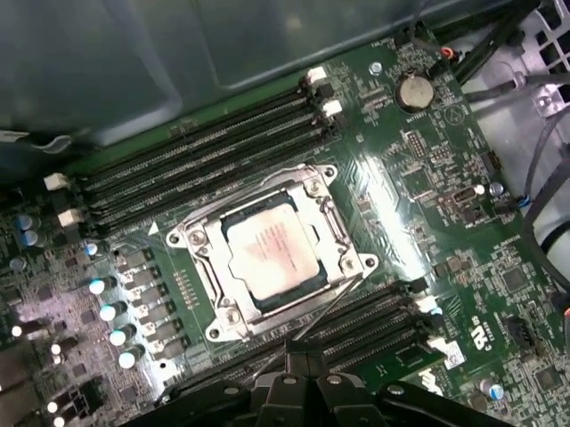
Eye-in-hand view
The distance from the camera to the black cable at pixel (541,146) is 16.4 centimeters.
